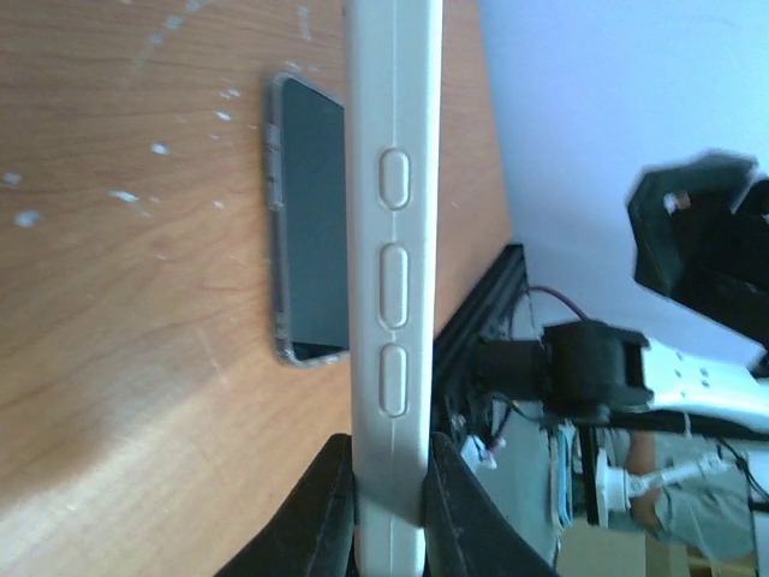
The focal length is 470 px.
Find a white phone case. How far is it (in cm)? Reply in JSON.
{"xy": [393, 35], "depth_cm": 5.4}
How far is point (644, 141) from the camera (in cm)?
61.5
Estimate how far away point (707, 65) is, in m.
0.561
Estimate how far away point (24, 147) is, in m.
0.141
